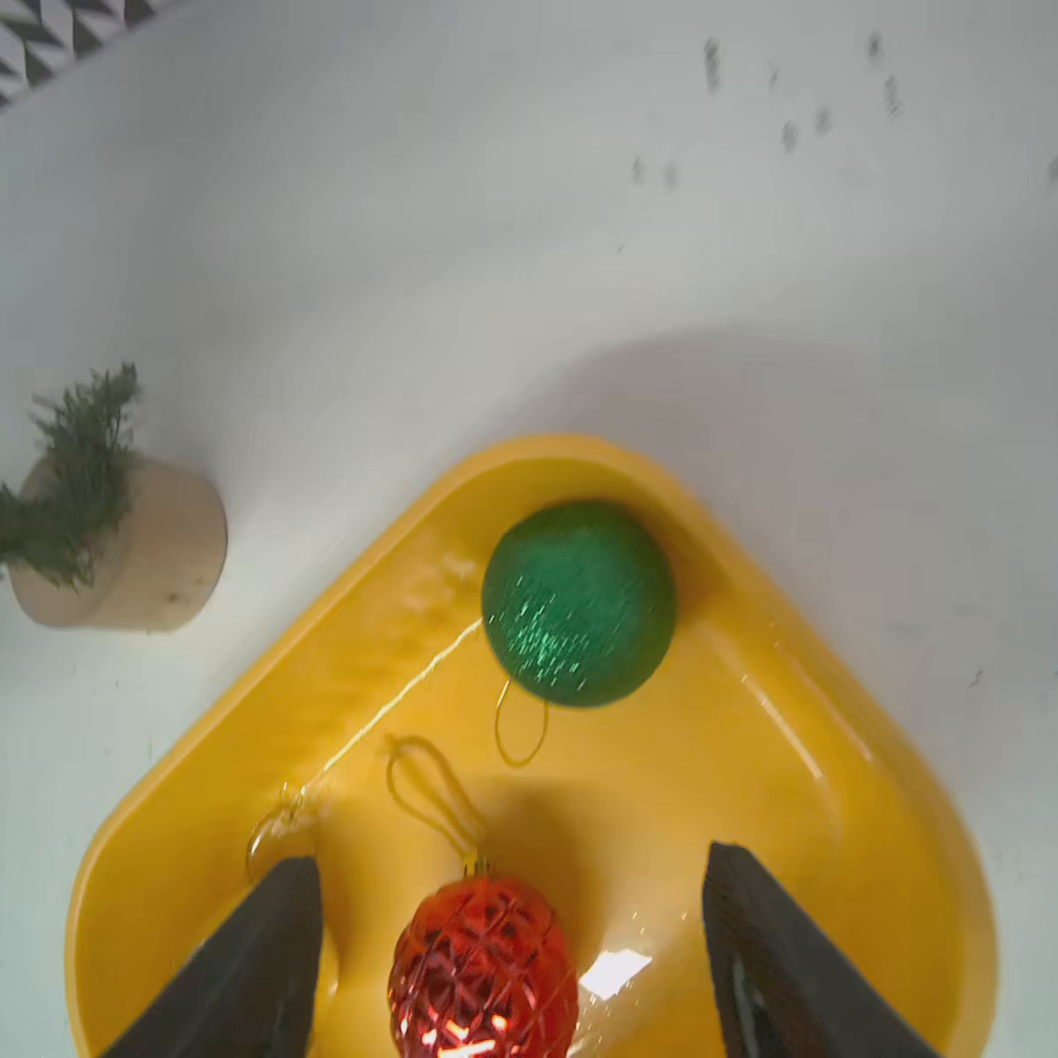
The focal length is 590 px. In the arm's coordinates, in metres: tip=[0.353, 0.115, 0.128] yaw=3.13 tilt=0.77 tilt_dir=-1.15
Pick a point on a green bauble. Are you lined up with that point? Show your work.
Green bauble: pixel (580, 592)
Where the gripper would land if it went straight down: (591, 784)
Offset right in the picture ≈ 0.008 m
Offset up in the picture ≈ 0.052 m
Picture right, in the arm's axes = (cos(yaw), sin(yaw)) = (cos(3.13), sin(3.13)) = (-1.000, 0.012)
Picture up, in the arm's axes = (-sin(yaw), cos(yaw)) = (-0.012, -1.000)
Move = offset right * picture right + offset up * picture up = 0.008 * (-1.000, 0.012) + 0.052 * (-0.012, -1.000) = (-0.009, -0.052) m
Goal = tip + move = (0.353, 0.115) + (-0.009, -0.052) = (0.344, 0.063) m
Length of the move = sqrt((-0.009)^2 + (-0.052)^2) = 0.053 m
Lined up (within 0.02 m)? 0.053 >= 0.02, so no
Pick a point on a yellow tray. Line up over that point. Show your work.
Yellow tray: pixel (750, 751)
Where the gripper would land if it went straight down: (591, 784)
Offset right in the picture ≈ 0.048 m
Offset up in the picture ≈ 0.013 m
Picture right, in the arm's axes = (cos(yaw), sin(yaw)) = (cos(3.13), sin(3.13)) = (-1.000, 0.012)
Picture up, in the arm's axes = (-sin(yaw), cos(yaw)) = (-0.012, -1.000)
Move = offset right * picture right + offset up * picture up = 0.048 * (-1.000, 0.012) + 0.013 * (-0.012, -1.000) = (-0.048, -0.012) m
Goal = tip + move = (0.353, 0.115) + (-0.048, -0.012) = (0.305, 0.103) m
Length of the move = sqrt((-0.048)^2 + (-0.012)^2) = 0.049 m
Lined up to begin with (within 0.02 m)? 0.049 >= 0.02, so no
